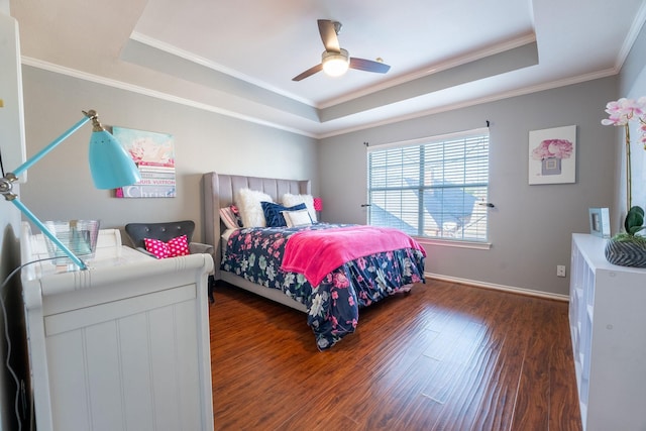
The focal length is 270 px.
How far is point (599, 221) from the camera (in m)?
2.135
